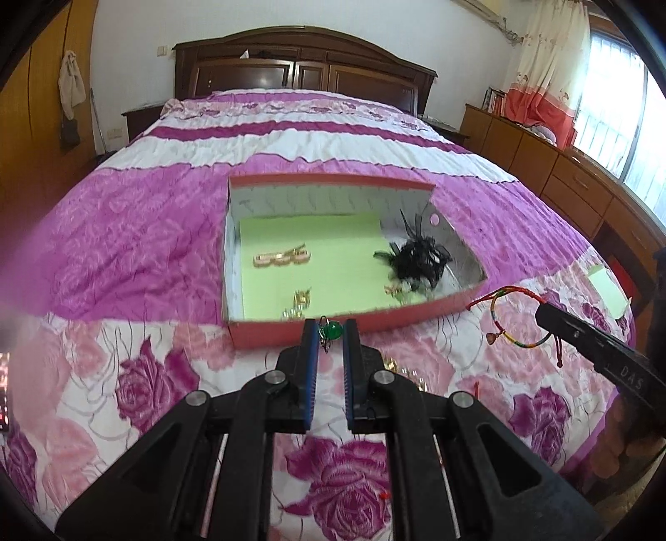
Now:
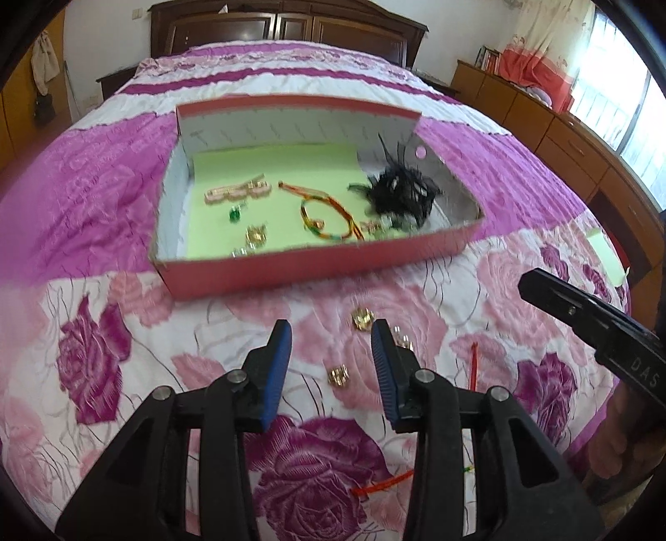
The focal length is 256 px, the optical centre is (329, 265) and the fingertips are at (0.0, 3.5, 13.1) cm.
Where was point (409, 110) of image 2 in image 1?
[425, 182]
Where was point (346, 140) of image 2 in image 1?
[371, 211]
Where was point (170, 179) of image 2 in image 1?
[226, 245]
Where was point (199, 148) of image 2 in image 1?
[245, 214]
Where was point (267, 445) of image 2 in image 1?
[315, 460]
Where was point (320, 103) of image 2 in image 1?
[351, 181]
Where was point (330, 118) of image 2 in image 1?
[359, 193]
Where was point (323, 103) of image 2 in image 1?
[354, 181]
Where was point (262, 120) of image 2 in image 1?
[301, 193]
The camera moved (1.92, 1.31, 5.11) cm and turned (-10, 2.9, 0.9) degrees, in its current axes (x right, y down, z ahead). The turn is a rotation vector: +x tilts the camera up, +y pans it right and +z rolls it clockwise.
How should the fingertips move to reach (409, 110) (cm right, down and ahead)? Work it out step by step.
In image 1: (425, 182)
Lens distortion: too large to triangulate
Estimated depth ≈ 24.5 cm
Right of the camera ≈ 9.2 cm
Down from the camera ≈ -17.9 cm
From the fingertips = (right, down, depth) - fingertips = (9.2, -17.9, 24.5) - (0.0, 3.5, 13.1) = (9.2, -21.4, 11.4) cm
Would the fingertips close on that exact spot? no
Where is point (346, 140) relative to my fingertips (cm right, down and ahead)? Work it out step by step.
In image 1: (371, 211)
Lens distortion: too large to triangulate
Estimated depth ≈ 27.5 cm
Right of the camera ≈ 2.0 cm
Down from the camera ≈ -14.7 cm
From the fingertips = (right, down, depth) - fingertips = (2.0, -14.7, 27.5) - (0.0, 3.5, 13.1) = (2.0, -18.2, 14.4) cm
Would the fingertips close on that exact spot? no
